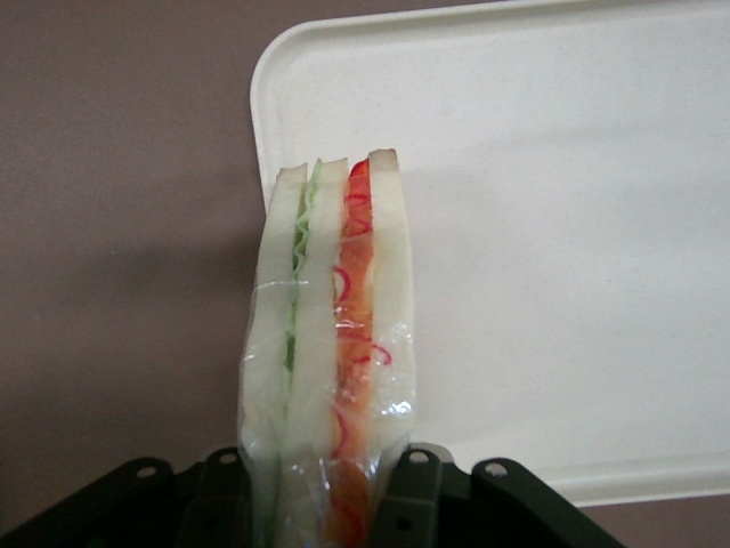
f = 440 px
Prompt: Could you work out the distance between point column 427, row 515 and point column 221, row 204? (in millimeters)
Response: ~188 millimeters

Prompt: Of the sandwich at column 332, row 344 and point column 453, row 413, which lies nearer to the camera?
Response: the sandwich at column 332, row 344

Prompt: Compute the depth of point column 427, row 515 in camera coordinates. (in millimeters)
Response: ~87 millimeters

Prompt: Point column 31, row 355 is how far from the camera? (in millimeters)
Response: ~246 millimeters

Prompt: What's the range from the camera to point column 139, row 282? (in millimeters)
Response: ~238 millimeters

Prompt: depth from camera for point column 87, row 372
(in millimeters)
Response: ~249 millimeters

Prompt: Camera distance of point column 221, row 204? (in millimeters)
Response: ~230 millimeters

